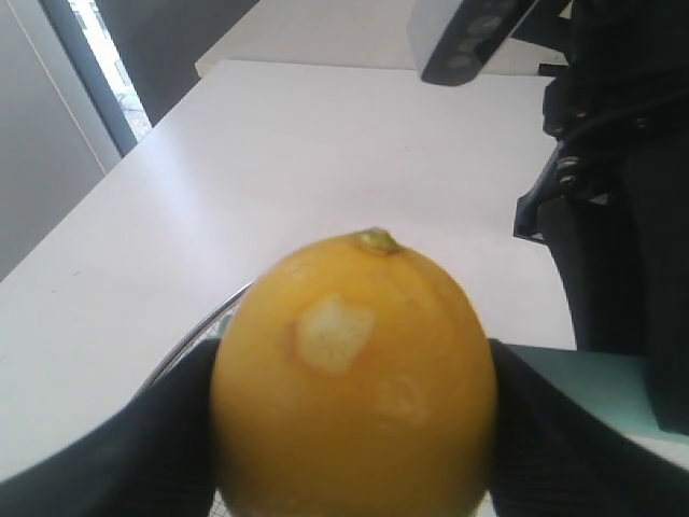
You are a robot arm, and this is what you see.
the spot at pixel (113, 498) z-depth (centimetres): 6
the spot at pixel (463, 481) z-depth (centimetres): 9
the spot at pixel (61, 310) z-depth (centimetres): 43
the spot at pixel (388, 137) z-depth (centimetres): 58
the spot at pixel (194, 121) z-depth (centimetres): 63
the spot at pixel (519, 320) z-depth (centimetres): 40
